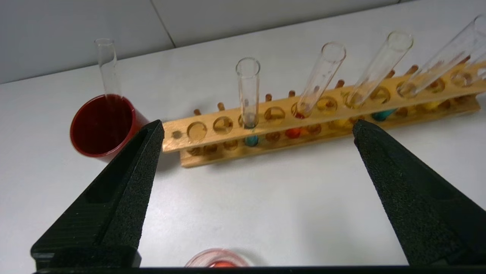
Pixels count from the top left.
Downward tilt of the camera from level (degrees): 68 deg
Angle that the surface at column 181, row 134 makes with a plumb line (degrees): 86 deg
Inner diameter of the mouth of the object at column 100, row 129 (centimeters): 7.5 cm
